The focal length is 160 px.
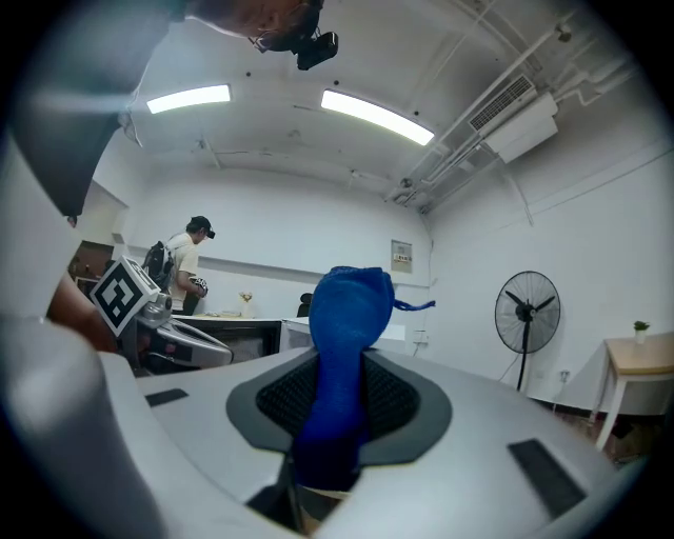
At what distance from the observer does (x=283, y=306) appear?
7.029ft

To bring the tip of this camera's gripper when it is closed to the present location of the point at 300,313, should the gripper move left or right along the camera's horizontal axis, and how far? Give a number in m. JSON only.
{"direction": "left", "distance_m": 0.538}

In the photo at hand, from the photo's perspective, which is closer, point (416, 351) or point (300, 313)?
point (300, 313)

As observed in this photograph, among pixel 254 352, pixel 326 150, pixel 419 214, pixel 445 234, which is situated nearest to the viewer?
pixel 254 352

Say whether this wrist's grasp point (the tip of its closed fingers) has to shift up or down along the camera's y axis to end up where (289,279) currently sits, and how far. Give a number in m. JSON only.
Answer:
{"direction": "down", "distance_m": 0.102}

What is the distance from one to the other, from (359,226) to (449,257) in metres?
1.560

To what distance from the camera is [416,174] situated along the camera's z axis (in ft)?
6.983

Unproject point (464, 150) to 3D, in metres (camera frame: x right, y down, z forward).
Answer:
(1.670, -1.604, 1.510)

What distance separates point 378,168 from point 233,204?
7.806 ft

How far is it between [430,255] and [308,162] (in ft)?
8.693

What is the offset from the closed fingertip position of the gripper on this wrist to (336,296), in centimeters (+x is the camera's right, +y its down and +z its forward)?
(0.4, -3.3, 1.0)

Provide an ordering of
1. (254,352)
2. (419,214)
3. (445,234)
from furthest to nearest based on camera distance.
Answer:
(419,214), (445,234), (254,352)

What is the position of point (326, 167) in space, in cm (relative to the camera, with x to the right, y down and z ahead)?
(-22.1, -158.8, 225.0)

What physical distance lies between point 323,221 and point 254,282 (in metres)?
1.375

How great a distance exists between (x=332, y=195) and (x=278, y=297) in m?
1.828

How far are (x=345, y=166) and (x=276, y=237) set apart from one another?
4.826ft

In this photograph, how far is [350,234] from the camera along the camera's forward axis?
2.465 m

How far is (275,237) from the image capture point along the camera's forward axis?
2.191 meters

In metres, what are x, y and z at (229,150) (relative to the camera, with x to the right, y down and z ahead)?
(-1.716, -1.822, 1.792)

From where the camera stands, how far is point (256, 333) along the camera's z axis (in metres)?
0.449

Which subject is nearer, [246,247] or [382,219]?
[246,247]

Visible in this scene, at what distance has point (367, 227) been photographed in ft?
8.377

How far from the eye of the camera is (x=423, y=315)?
2.616 metres

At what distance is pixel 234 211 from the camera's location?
6.874ft

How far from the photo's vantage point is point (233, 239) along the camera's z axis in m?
2.039

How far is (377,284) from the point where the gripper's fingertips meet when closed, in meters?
0.055

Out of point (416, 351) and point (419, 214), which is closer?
point (416, 351)
